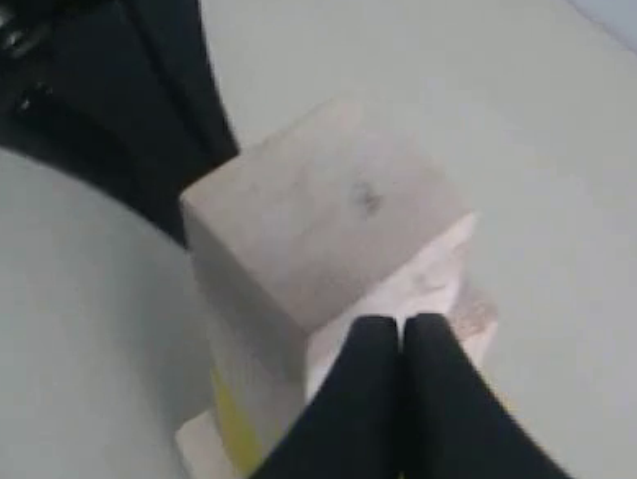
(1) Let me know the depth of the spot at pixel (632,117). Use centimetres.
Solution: It's 47.3cm away.
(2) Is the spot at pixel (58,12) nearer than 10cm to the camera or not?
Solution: No.
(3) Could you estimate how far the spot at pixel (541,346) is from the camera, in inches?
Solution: About 15.5in from the camera.
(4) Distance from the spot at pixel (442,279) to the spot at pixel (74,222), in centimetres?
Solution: Somewhere around 32.3cm.
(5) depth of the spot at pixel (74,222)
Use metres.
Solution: Close to 0.444m.
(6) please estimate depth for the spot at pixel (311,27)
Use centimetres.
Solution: It's roughly 52.6cm from the lens.
